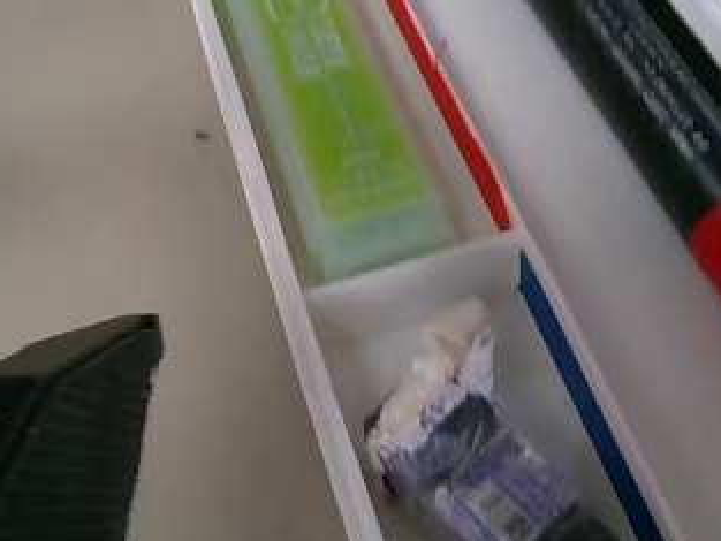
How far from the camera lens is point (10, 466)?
66mm

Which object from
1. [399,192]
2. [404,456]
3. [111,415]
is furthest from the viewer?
[399,192]

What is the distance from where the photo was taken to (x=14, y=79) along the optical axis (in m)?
0.20

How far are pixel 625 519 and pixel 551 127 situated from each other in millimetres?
78

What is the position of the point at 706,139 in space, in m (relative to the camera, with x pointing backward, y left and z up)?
(-0.148, -0.058, 0.022)

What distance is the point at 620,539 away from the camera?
12.7 centimetres

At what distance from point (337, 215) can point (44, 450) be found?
0.278 ft

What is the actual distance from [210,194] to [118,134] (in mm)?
27

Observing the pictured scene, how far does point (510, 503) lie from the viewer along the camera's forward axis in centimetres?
11.7

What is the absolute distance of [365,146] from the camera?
0.16 m

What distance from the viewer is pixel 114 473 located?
0.281 feet

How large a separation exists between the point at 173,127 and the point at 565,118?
0.08m

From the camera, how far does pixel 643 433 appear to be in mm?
139

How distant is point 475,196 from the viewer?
0.537 feet

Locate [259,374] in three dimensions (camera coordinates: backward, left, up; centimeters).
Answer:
(-15.5, 1.7, -1.8)

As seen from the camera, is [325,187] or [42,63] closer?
[325,187]

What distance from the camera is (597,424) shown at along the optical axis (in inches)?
5.20

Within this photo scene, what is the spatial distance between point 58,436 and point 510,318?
94 mm

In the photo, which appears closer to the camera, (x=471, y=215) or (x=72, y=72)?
(x=471, y=215)

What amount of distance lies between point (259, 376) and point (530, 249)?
5.0 cm

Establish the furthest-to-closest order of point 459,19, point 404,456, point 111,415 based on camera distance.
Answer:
1. point 459,19
2. point 404,456
3. point 111,415

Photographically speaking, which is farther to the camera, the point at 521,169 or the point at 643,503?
the point at 521,169

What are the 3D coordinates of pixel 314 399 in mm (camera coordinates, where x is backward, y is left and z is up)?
(-133, 7, -19)
